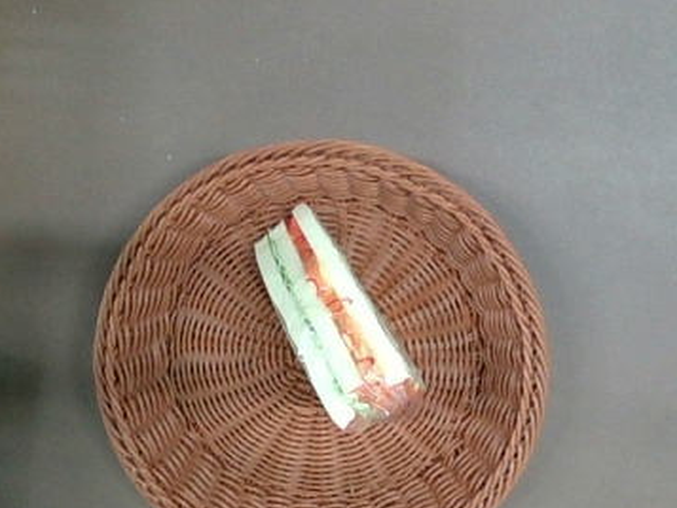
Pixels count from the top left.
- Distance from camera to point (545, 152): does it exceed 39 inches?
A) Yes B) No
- B)
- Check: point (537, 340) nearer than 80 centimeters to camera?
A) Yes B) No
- A)
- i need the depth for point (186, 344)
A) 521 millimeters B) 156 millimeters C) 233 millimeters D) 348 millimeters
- A)
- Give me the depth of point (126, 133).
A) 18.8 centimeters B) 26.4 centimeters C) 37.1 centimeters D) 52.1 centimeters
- D)
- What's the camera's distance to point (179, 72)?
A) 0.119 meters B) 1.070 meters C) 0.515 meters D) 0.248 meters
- C)
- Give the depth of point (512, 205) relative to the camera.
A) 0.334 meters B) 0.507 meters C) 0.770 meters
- B)
